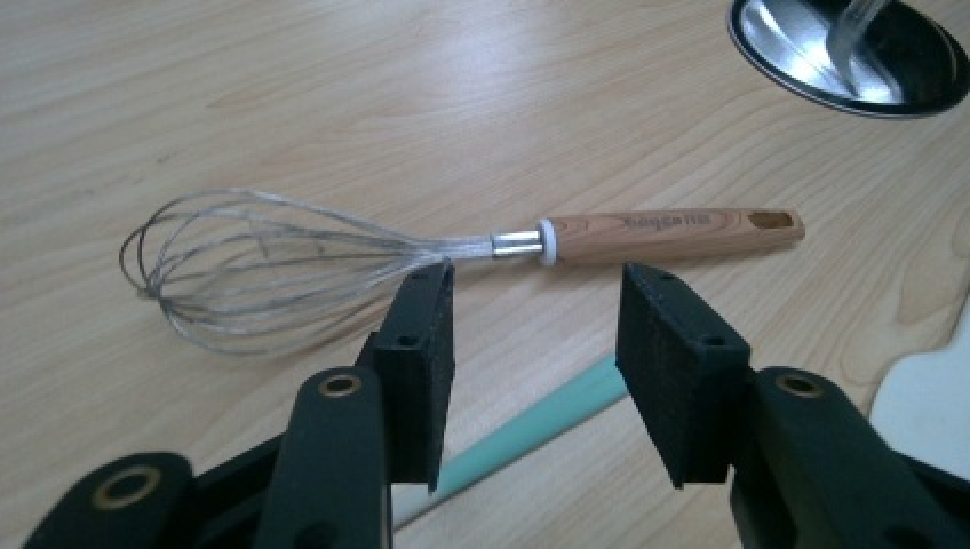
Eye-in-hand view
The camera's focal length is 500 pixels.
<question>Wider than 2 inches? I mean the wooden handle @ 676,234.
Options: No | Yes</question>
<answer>No</answer>
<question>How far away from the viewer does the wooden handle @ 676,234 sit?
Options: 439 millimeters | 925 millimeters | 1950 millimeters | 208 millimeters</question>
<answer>208 millimeters</answer>
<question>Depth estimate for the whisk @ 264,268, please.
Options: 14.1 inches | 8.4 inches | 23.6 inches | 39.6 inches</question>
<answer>8.4 inches</answer>
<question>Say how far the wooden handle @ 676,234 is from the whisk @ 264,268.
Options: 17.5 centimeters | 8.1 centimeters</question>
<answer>17.5 centimeters</answer>
